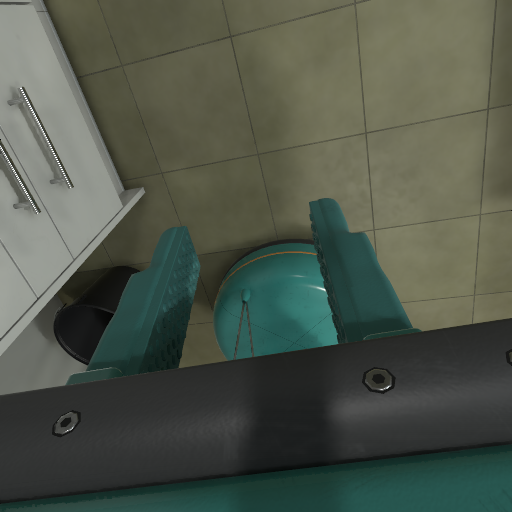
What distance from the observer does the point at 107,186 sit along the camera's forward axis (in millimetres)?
1009

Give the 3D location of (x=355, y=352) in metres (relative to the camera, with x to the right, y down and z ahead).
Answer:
(0.016, 0.016, 0.063)

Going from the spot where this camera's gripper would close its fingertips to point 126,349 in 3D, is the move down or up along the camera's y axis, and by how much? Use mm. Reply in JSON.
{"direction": "down", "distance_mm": 31}

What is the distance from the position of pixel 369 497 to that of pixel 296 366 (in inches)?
0.87

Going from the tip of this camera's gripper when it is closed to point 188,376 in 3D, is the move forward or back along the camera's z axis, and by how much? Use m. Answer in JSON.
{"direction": "back", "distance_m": 0.086}

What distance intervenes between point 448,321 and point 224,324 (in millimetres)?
782

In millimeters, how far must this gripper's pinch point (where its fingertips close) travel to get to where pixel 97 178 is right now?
928

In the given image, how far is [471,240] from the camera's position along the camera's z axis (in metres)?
1.172

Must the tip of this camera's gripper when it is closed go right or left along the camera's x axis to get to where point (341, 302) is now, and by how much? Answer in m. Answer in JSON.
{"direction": "right", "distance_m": 0.022}

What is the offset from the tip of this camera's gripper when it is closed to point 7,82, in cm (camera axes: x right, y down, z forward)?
(-46.8, -32.0, 57.7)

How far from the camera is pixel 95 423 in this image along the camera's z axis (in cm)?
6.2

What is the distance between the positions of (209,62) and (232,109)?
127 millimetres

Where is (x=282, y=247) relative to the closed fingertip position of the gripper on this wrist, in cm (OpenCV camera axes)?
(8.2, -1.8, 102.5)

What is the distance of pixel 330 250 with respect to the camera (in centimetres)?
11.4

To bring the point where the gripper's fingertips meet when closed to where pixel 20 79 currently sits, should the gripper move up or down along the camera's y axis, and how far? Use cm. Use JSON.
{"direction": "up", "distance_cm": 34.1}

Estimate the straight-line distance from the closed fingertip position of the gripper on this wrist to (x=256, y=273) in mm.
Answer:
975

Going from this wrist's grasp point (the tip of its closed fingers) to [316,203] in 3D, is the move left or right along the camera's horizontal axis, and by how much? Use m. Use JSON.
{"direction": "right", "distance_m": 0.024}

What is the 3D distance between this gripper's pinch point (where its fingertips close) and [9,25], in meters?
0.887

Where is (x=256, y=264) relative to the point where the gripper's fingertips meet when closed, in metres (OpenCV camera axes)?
(0.003, 0.033, 0.996)

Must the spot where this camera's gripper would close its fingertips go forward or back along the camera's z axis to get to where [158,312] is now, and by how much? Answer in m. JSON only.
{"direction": "back", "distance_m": 0.046}
